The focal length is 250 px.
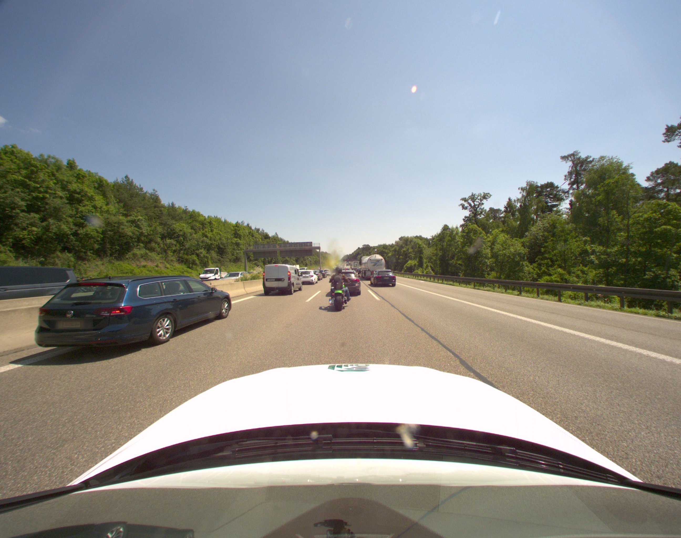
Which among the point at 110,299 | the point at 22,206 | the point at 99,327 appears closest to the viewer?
the point at 99,327

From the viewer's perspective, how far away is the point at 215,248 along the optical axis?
6988 cm

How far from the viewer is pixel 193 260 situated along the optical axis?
55.0 meters

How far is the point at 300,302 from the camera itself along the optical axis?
11.8 m

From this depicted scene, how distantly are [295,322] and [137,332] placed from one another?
3.58 m

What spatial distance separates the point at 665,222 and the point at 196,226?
246 ft

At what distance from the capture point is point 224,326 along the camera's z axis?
6.97m

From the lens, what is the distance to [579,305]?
385 inches

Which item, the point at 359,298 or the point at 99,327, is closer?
the point at 99,327

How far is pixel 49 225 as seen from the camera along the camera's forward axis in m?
30.3

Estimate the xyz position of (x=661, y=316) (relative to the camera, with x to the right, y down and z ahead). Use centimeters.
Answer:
(947, 146, 763)

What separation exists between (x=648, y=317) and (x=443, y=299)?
6324mm

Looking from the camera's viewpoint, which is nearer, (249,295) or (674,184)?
(249,295)

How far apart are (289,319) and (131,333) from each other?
3.89 m

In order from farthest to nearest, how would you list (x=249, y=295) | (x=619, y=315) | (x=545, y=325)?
1. (x=249, y=295)
2. (x=619, y=315)
3. (x=545, y=325)

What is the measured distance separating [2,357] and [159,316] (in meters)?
2.53

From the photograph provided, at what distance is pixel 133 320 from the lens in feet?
15.0

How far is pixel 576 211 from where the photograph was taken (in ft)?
101

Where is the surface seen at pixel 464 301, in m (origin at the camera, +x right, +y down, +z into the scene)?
(5.27, 1.50, 11.25)

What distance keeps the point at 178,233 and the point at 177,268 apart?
8336 millimetres

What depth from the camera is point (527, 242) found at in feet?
112

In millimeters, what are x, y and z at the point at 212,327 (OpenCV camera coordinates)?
(-3494, 1565, 6718)
